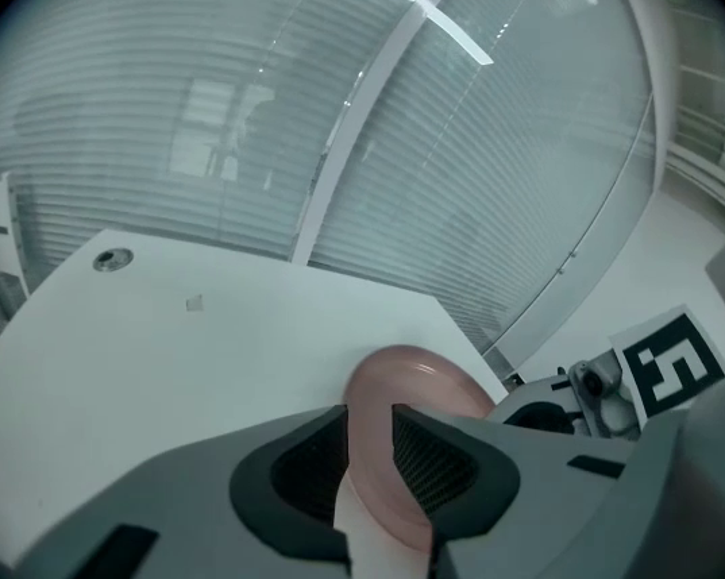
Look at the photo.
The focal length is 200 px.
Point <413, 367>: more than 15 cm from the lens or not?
yes

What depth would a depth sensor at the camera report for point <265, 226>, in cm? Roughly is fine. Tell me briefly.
Point <265, 226> sits 36 cm from the camera.

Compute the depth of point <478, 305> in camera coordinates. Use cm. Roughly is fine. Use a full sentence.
As far as I can tell, point <478, 305> is 71 cm from the camera.

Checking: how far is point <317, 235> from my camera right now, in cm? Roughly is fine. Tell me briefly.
The scene depth at point <317, 235> is 40 cm.

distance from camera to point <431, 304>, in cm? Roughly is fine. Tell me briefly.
The depth of point <431, 304> is 51 cm.

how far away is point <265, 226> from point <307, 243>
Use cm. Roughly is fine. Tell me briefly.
The distance separating point <307, 243> and point <265, 226> is roughly 8 cm.

